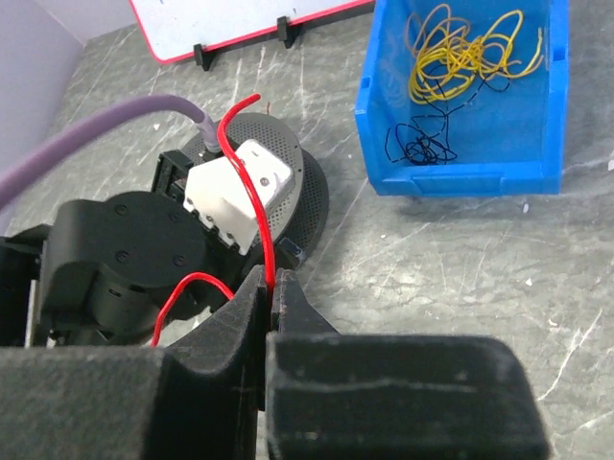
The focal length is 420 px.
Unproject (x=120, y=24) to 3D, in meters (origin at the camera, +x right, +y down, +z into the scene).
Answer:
(-0.389, -0.428, 0.844)

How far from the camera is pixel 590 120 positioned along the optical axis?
1.242 feet

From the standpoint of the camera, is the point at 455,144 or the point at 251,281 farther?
the point at 455,144

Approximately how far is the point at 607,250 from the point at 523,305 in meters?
0.077

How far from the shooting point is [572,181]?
1.199ft

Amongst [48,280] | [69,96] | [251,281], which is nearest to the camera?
[251,281]

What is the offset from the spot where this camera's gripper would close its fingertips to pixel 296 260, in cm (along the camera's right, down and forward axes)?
(0.3, 0.4, 16.1)

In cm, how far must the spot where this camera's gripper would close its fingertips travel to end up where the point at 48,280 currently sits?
11.4

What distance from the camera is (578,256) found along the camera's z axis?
1.124 ft

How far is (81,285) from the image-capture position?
192mm

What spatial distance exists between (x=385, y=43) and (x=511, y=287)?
0.243 meters

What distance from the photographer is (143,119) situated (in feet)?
2.248

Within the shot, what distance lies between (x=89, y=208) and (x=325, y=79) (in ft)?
1.348

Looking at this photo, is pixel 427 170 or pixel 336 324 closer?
pixel 427 170

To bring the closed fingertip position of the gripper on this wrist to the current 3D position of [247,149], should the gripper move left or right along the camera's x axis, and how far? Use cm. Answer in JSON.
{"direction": "left", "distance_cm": 2.8}

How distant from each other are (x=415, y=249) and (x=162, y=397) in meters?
0.385

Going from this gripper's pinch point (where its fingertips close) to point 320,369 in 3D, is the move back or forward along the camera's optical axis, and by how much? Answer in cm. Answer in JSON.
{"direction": "back", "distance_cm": 11.6}

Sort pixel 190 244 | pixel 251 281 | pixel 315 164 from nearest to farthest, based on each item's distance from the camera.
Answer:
1. pixel 251 281
2. pixel 190 244
3. pixel 315 164

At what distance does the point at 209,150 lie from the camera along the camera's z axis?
0.267m

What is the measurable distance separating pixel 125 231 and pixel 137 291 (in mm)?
30

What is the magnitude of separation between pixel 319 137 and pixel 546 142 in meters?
0.258

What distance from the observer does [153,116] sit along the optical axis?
0.678 m

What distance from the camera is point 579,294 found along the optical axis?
0.333 metres

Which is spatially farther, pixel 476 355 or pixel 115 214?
pixel 115 214

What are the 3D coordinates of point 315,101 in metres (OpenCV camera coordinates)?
(0.010, -0.165, 0.531)

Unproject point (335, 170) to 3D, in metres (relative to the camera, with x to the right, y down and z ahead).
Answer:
(0.032, -0.069, 0.478)

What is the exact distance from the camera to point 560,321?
0.331m
